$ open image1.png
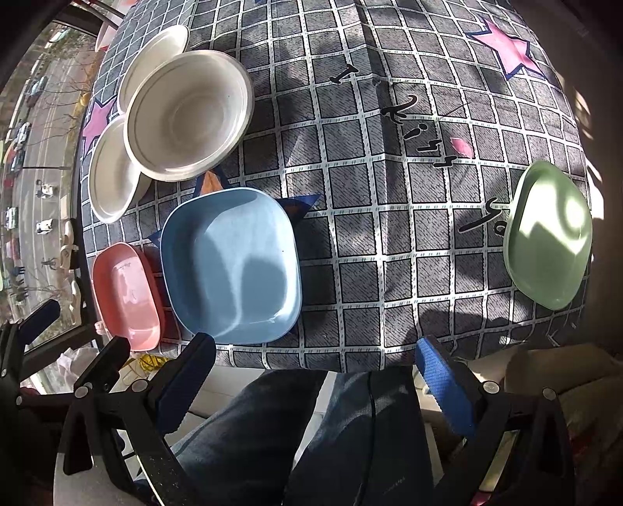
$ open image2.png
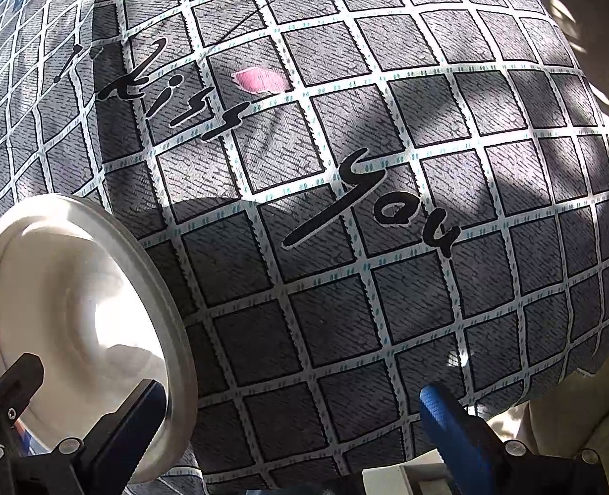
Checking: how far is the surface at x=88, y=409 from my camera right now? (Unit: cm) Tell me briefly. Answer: 12.3 centimetres.
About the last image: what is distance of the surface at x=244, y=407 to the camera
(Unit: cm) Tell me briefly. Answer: Somewhere near 14.2 centimetres.
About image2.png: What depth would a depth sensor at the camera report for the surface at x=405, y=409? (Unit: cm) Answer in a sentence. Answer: It's 14.0 centimetres away.
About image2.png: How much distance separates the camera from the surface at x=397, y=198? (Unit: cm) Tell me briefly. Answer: Close to 14.0 centimetres.
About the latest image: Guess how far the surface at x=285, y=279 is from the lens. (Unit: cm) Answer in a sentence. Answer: It's roughly 14.2 centimetres from the lens.
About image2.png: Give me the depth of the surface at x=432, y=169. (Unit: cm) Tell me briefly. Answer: 13.8 centimetres, roughly.
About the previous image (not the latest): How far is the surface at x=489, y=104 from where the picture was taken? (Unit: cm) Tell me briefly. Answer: Estimated at 13.7 centimetres.
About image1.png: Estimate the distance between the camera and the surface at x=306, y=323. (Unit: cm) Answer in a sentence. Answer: I'd say 20.8 centimetres.
